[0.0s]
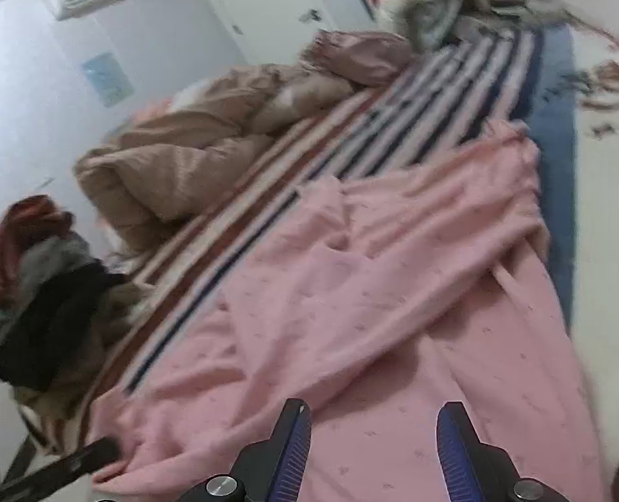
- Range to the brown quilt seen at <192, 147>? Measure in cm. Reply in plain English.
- Somewhere near 93.4 cm.
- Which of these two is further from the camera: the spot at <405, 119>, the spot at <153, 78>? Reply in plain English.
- The more distant is the spot at <153, 78>.
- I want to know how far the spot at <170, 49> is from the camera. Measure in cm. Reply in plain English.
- It's roughly 292.5 cm from the lens.
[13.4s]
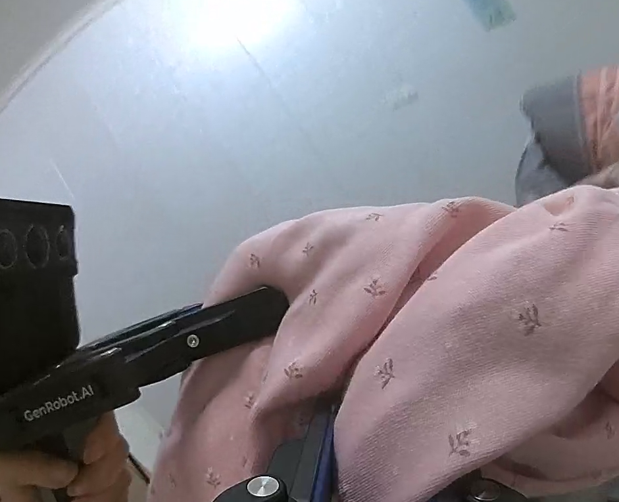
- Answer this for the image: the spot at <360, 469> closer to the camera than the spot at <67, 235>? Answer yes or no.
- Yes
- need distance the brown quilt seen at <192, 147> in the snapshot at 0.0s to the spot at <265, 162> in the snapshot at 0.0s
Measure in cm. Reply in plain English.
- ~18.1 cm
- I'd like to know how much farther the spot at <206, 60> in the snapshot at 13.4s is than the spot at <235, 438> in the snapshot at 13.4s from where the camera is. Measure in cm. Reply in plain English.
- The spot at <206, 60> in the snapshot at 13.4s sits 177.2 cm further back.
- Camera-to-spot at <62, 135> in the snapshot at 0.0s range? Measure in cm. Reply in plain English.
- Close to 222.2 cm.
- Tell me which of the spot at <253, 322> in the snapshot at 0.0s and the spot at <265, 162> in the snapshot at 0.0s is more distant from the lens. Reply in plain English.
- The spot at <265, 162> in the snapshot at 0.0s, by depth.
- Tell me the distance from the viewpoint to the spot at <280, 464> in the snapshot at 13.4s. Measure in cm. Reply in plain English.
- Approximately 8.4 cm.
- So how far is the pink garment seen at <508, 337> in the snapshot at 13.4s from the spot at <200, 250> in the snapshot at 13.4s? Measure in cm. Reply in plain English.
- Best guess: 200.5 cm.
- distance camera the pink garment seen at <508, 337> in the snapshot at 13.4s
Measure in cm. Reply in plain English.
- Somewhere near 7.9 cm.
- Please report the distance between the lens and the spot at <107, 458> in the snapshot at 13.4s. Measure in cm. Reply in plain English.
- Estimated at 16.4 cm.
